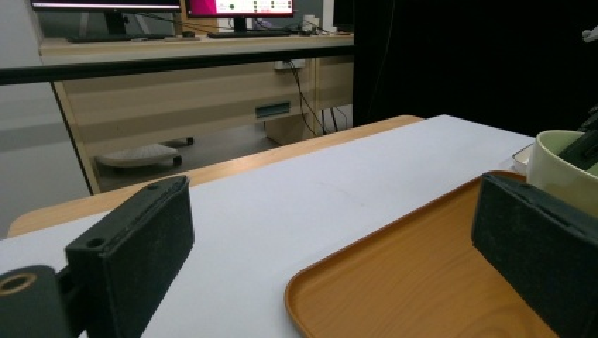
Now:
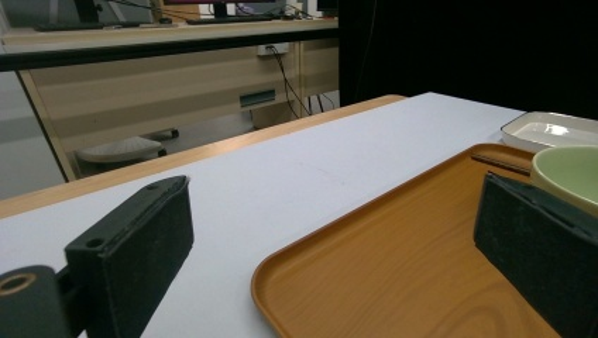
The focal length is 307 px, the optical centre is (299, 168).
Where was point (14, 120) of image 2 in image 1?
[45, 125]
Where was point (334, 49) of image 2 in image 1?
[350, 65]
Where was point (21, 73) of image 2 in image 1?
[55, 83]
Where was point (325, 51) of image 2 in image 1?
[340, 66]
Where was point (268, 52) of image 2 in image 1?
[285, 66]
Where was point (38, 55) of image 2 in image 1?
[74, 67]
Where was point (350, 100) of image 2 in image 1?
[364, 117]
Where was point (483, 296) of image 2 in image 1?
[493, 318]
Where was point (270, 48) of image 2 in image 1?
[286, 62]
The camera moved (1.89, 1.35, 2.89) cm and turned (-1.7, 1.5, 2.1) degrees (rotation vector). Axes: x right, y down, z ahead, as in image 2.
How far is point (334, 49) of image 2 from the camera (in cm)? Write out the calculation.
Same point in image 1: (350, 65)
Lens distortion: small
Without the rotation = (350, 65) rotated by (1.7, -1.5, -2.1) degrees = (338, 54)
Disparity in y = 54 - 49 = 5 px, too small to triangulate
Depth by eye: about 170.9 cm
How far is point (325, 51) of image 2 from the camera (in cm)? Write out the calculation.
Same point in image 1: (340, 66)
Lens distortion: small
Without the rotation = (340, 66) rotated by (1.7, -1.5, -2.1) degrees = (328, 55)
Disparity in y = 55 - 51 = 4 px, too small to triangulate
Depth by eye: about 167.8 cm
